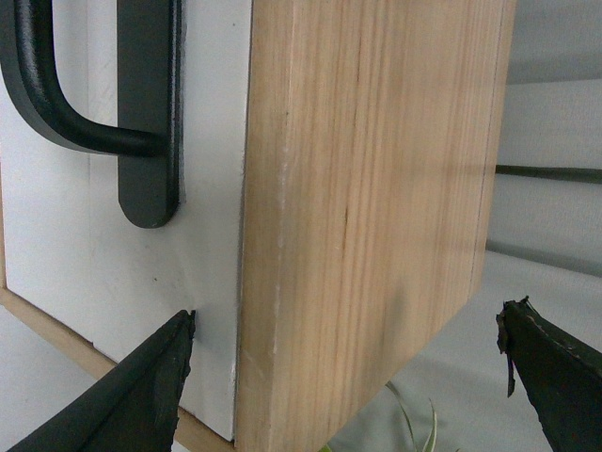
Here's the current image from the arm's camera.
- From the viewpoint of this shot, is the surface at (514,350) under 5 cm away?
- No.
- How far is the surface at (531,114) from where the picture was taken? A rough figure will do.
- That's 30 cm.
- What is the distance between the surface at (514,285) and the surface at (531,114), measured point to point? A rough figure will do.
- Around 14 cm, point to point.
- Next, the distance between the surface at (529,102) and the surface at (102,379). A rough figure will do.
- The distance is about 34 cm.
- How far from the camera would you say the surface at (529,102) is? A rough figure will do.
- Somewhere near 30 cm.
